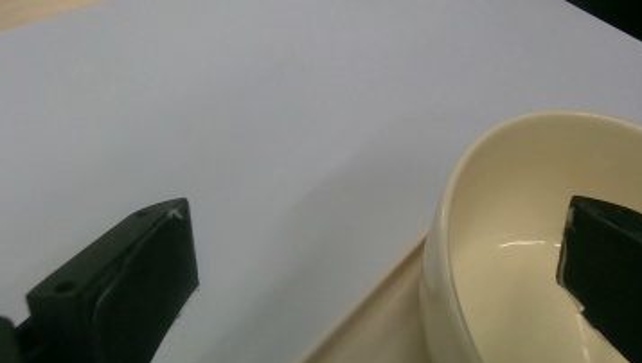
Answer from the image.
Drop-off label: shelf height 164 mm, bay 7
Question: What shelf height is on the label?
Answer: The label gives a shelf height of 164 mm.

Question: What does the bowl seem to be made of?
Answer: It seems to be made of shiny glazed ceramic.

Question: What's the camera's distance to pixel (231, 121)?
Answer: 191 mm

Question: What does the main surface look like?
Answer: A plain, pale grey-blue surface

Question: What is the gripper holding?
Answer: Nothing, its jaws are open

